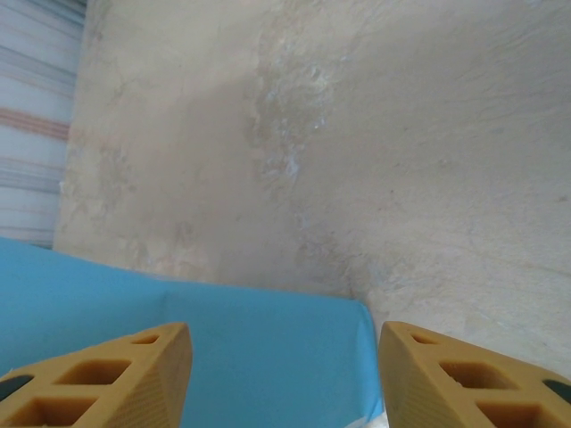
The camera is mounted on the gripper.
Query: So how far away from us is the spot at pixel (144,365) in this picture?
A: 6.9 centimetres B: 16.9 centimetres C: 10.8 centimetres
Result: A
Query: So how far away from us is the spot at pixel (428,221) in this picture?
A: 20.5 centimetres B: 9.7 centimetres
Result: A
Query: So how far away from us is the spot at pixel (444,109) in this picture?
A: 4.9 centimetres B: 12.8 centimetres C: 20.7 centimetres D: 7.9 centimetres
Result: C
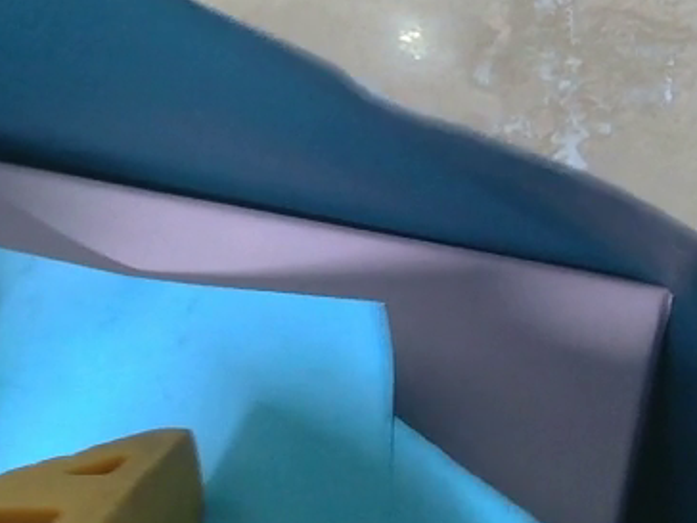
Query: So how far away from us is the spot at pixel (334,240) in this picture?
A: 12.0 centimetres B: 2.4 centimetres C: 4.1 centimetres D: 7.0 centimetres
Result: A
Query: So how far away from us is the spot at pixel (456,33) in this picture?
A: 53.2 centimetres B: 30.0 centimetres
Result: B
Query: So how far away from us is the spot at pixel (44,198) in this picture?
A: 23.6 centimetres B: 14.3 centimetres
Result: B
